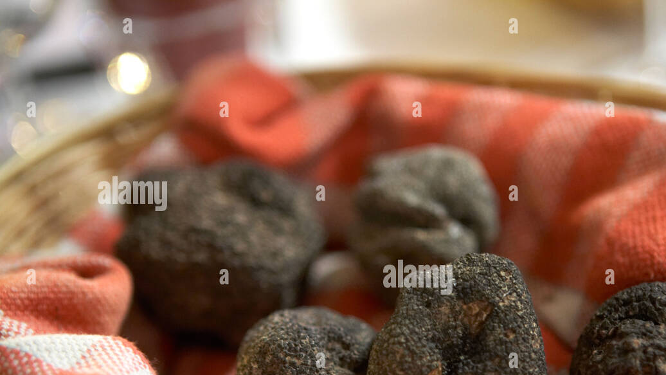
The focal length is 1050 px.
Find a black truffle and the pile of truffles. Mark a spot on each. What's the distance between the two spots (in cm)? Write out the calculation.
Black truffle: at (222, 247), depth ≈ 31.8 cm
Pile of truffles: at (425, 330), depth ≈ 27.5 cm
Difference in the image plane ≈ 6.6 cm
Depth difference = 31.8 - 27.5 = 4.3 cm
Total distance = sqrt(difference in the image plane^2 + depth difference^2) = sqrt(6.6^2 + 4.3^2) = 7.9 cm
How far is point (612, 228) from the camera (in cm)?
31.0
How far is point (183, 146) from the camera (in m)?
0.373
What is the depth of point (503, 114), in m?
0.357
